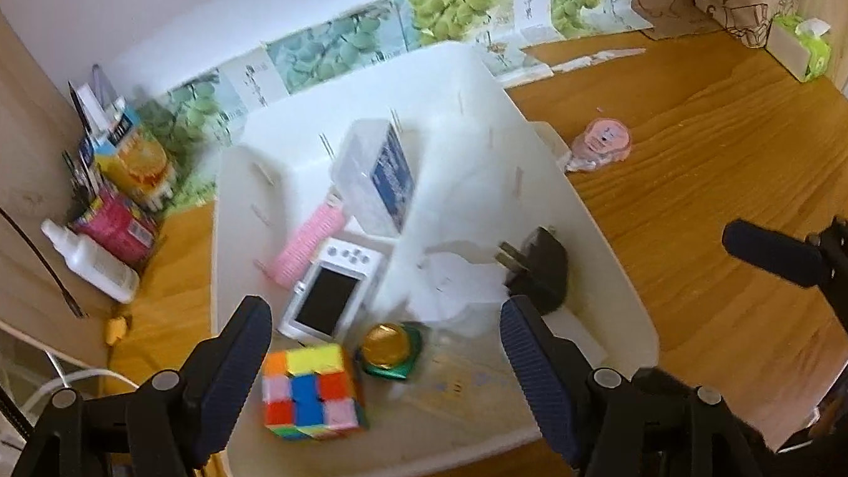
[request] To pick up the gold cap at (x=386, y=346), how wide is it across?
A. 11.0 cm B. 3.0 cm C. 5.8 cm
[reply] B
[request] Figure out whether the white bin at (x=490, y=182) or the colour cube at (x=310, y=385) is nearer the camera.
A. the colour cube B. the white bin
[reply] A
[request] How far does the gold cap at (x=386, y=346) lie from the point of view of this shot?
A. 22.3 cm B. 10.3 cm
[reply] A
